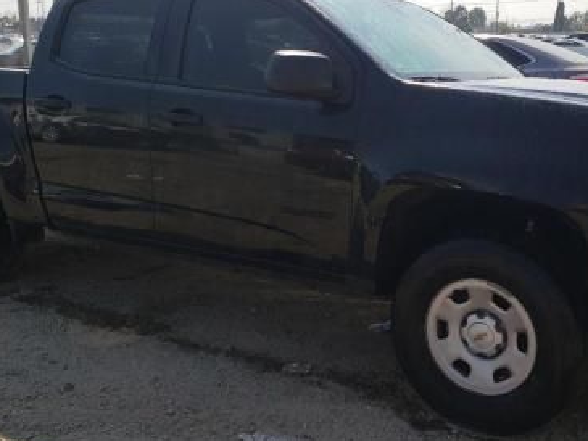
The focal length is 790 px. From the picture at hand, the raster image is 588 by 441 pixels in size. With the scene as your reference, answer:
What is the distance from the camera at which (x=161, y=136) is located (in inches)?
158

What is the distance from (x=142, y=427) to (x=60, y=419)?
380 millimetres

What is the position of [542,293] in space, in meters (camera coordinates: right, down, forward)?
(0.94, 0.28, 2.97)

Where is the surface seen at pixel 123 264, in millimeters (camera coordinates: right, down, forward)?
(-1214, 314, 5694)

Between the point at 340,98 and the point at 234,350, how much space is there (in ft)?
5.03

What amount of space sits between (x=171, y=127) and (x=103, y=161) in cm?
55

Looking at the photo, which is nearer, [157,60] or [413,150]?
[413,150]

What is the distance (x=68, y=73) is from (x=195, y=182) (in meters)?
1.14

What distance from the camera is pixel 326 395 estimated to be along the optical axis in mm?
3661

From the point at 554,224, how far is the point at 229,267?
5.37 feet

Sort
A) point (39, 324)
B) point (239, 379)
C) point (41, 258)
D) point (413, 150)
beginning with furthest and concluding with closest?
point (41, 258) > point (39, 324) > point (239, 379) > point (413, 150)

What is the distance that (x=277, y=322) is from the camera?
4582 millimetres

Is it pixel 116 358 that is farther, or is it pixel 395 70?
pixel 116 358

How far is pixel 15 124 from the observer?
4648mm

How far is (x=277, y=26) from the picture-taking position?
3748 millimetres

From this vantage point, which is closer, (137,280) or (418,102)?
(418,102)

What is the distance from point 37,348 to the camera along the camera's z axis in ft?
13.9

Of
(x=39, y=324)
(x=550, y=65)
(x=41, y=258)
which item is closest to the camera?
(x=39, y=324)

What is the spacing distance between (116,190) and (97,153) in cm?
23

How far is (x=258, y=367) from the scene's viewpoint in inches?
156

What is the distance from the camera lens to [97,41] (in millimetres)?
4430

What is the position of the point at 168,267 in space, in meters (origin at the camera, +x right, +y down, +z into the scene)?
(-0.87, 0.33, 5.54)

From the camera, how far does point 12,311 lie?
4.80 metres
